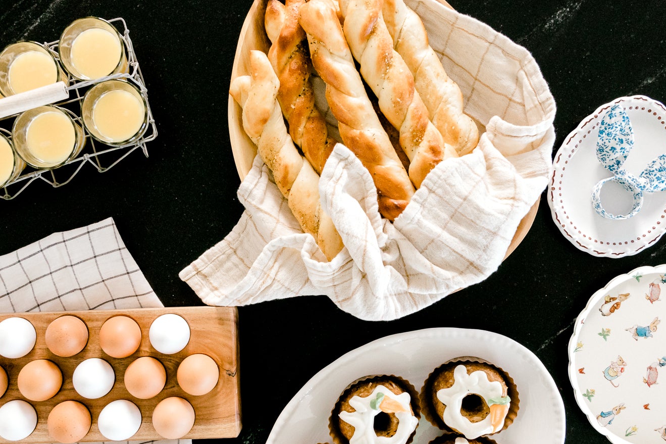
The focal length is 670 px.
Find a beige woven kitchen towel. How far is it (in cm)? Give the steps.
Location: (435, 212)
Edge pixels: (227, 305), (544, 82)
Size in the image = sqrt((544 - 227)**2 + (305 - 82)**2) = 388 px
Real size ~ 36.9 cm
Depth = focal length * real size / size in the image = 670 * 36.9 / 388 = 63.7 cm
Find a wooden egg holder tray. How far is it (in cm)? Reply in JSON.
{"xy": [203, 341], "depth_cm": 71.2}
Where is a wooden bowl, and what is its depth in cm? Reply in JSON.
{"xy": [255, 32], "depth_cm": 66.3}
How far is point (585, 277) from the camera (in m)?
0.787
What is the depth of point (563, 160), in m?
0.743
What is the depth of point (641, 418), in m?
0.797
